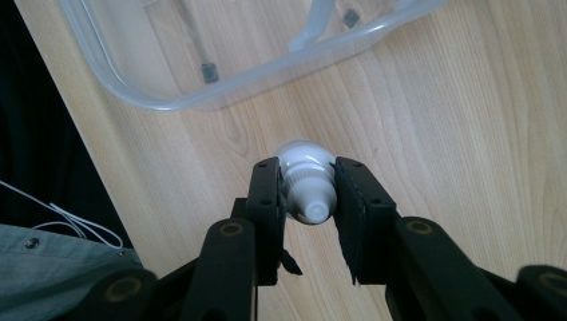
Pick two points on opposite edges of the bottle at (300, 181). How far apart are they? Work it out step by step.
Real span ≈ 1.6 cm
Edges: (283, 182), (333, 180)
Apparent span = √((333 − 283)² + (182 − 180)²) = 50 px
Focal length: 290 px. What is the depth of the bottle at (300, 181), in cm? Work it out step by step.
Distance from the camera = focal length × real span / apparent span = 290 × 1.6 / 50 = 9.3 cm
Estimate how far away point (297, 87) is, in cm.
23.4
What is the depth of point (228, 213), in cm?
24.5
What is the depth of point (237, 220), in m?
0.074
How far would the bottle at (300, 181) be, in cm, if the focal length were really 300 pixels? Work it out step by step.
Distance from the camera = focal length × real span / apparent span = 300 × 1.6 / 50 = 9.6 cm
